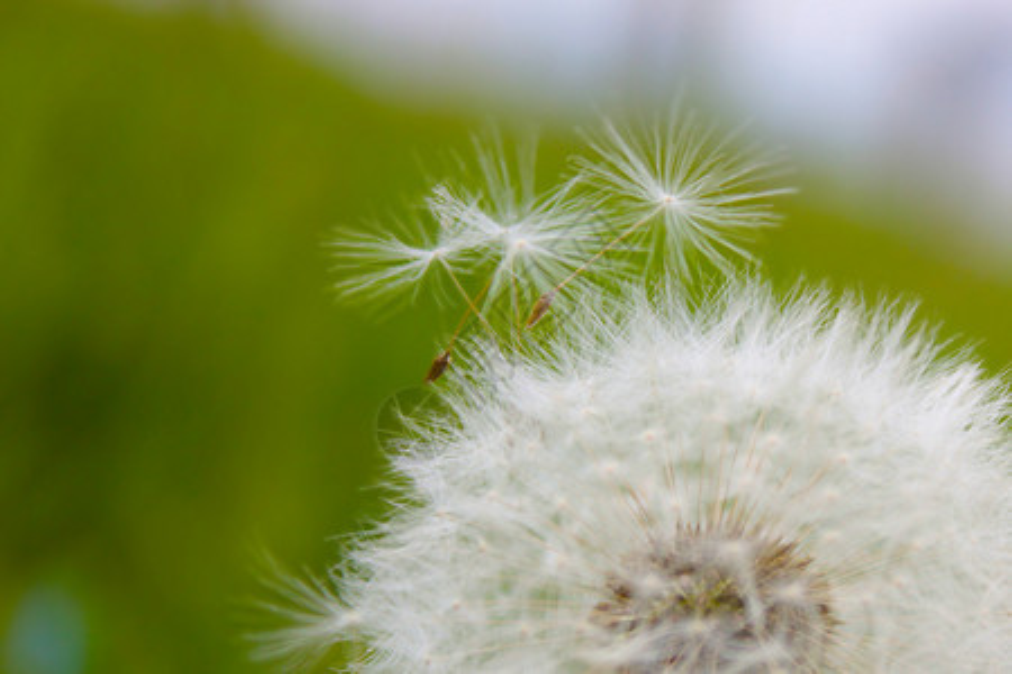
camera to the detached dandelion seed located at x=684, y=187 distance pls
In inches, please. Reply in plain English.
3.4 inches.
